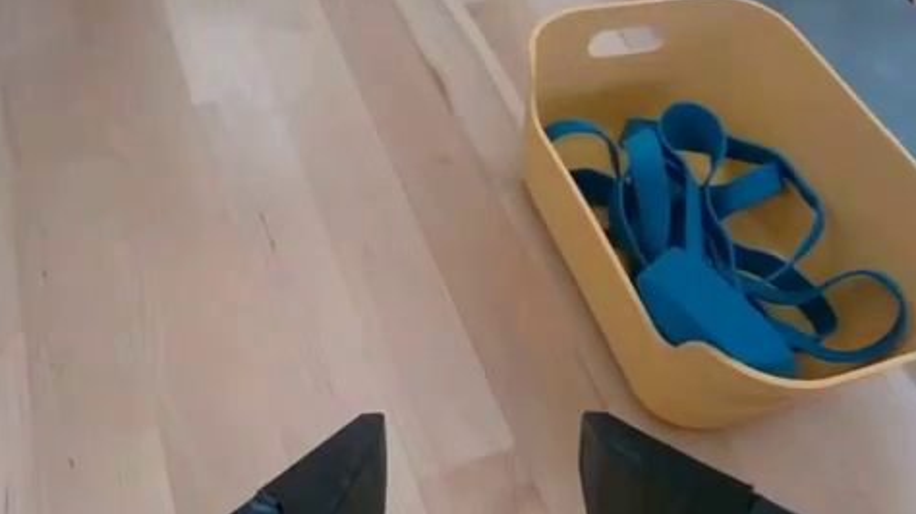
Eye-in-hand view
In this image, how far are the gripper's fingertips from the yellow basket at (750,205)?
28.6 cm.
